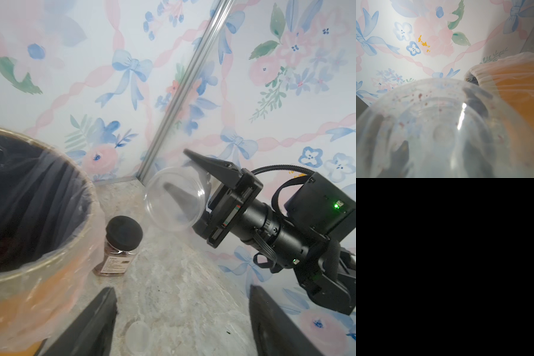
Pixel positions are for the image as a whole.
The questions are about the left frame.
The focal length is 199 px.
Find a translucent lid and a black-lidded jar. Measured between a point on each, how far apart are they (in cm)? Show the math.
Translucent lid: pixel (139, 335), depth ≈ 41.8 cm
Black-lidded jar: pixel (120, 245), depth ≈ 42.7 cm
Gap across the image ≈ 17.9 cm
Depth gap = 42.7 − 41.8 = 0.9 cm
Distance = √(gap across the image² + depth gap²) = √(17.9² + 0.9²) = 17.9 cm
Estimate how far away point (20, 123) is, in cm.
44.8
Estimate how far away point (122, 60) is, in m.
0.539
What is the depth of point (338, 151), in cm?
55.6
